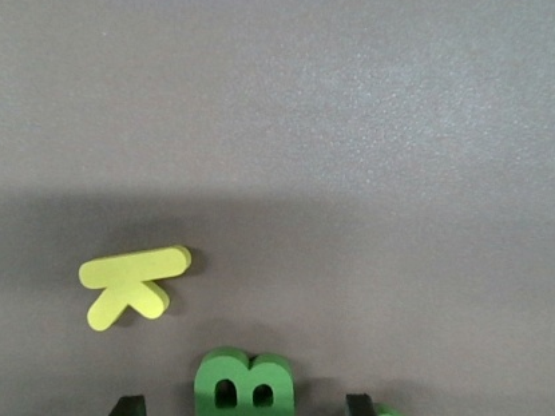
Prompt: What is the distance between the camera and pixel [0, 304]? Give it in cm.
Response: approx. 16.5 cm

Prompt: Is the separation between pixel [306, 365] and the camera under 30 cm? Yes or no?
Response: yes

Prompt: What's the z-distance of pixel [298, 11] from the camera? Give it in cm.
Response: approx. 15.8 cm

Prompt: does the camera sit more than 7 cm from pixel [528, 159]
Yes or no?
Response: yes

Prompt: Need depth of pixel [365, 12] from the camera. Give it in cm.
Response: approx. 15.8 cm

Prompt: Checking: how far is pixel [460, 197] from my camera right now? Give it in cm.
Response: approx. 16.1 cm

Prompt: What distance is pixel [345, 146] from the camera at? Give it in cm.
Response: approx. 16.1 cm

